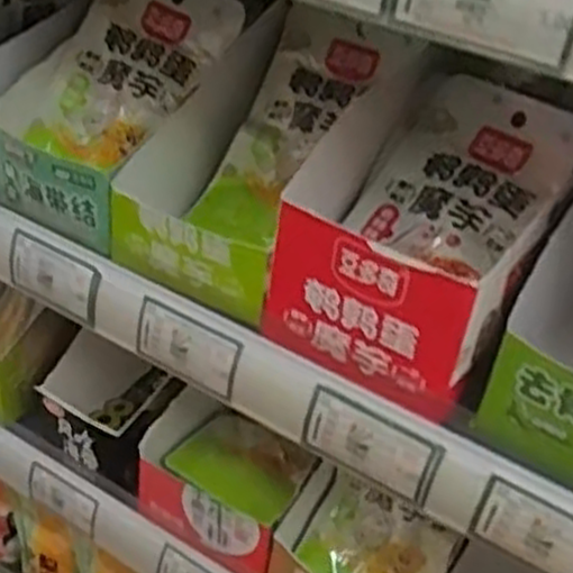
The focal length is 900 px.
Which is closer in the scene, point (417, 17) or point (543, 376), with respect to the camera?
point (417, 17)

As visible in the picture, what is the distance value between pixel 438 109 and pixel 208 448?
0.260 m

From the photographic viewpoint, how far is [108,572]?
66.2 cm

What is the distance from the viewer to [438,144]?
18.01 inches

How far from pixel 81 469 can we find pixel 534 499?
12.76 inches

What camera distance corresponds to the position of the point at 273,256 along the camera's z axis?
0.414 m

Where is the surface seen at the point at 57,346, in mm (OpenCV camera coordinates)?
(-153, 40, 590)

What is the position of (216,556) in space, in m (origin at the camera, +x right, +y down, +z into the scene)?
(-0.044, 0.169, 0.546)

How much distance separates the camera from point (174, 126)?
1.606ft

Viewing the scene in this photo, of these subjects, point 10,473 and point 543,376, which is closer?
point 543,376

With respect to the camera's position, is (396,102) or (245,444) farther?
(245,444)

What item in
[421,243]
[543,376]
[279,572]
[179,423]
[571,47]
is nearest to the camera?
[571,47]

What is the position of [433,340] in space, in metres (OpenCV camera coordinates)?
(0.062, 0.023, 0.383)

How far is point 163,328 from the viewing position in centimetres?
46.2

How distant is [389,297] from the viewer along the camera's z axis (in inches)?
15.10

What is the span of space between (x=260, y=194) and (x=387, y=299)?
0.157 metres

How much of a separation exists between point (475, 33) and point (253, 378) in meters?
0.200

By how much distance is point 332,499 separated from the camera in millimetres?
561

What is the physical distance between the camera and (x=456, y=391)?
395 mm

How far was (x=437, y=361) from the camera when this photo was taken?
388mm

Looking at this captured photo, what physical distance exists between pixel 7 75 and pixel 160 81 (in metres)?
0.088

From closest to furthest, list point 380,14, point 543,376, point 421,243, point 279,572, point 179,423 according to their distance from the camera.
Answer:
point 380,14 < point 543,376 < point 421,243 < point 279,572 < point 179,423

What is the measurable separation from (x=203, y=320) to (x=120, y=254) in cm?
6.1
